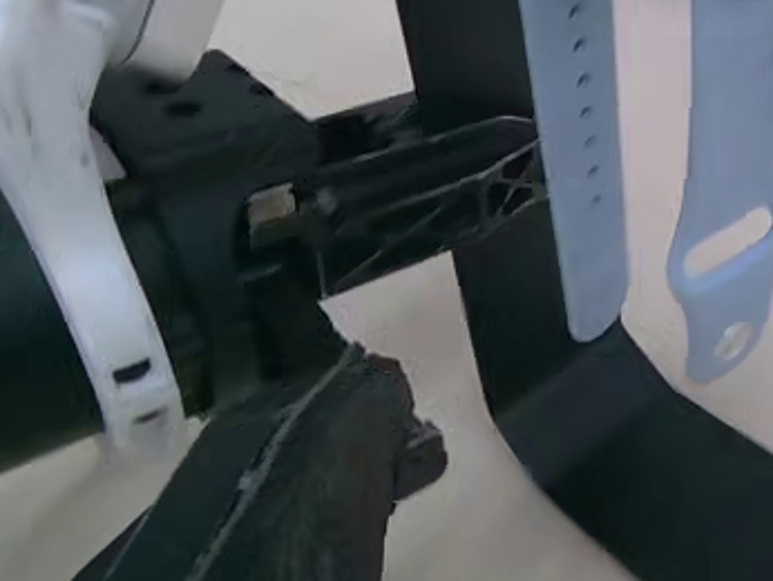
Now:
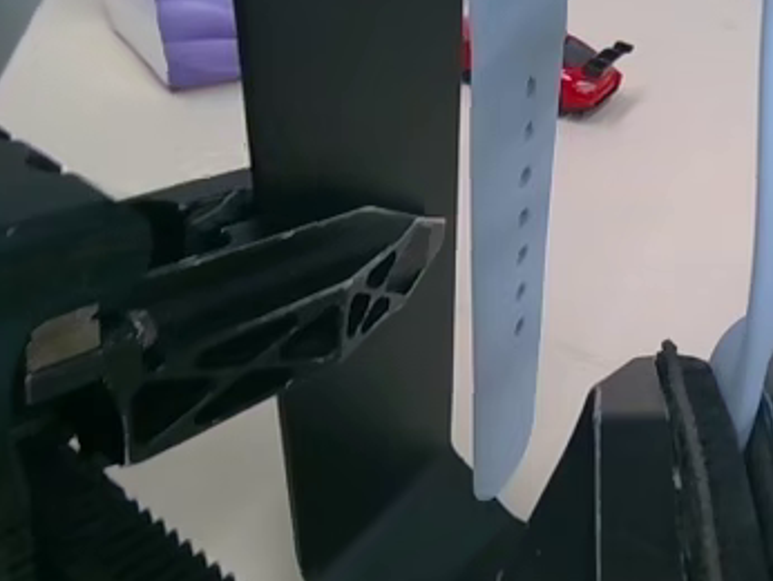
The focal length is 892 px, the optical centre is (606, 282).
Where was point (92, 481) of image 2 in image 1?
[304, 306]
